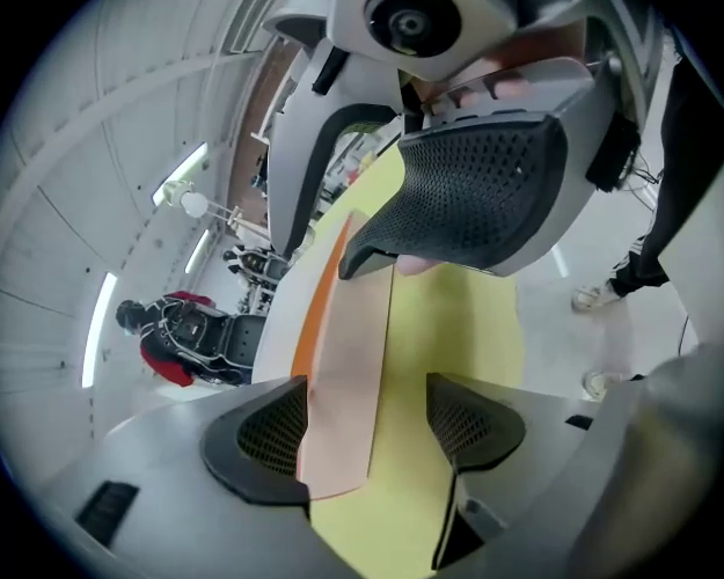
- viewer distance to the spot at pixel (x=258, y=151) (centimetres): 286
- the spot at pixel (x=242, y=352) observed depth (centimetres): 108
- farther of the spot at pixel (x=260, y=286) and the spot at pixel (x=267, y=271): spot at pixel (x=260, y=286)
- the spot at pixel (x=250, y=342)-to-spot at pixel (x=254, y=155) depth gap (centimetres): 182
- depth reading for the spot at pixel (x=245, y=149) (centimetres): 282
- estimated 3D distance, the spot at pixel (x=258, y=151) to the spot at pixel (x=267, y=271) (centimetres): 282
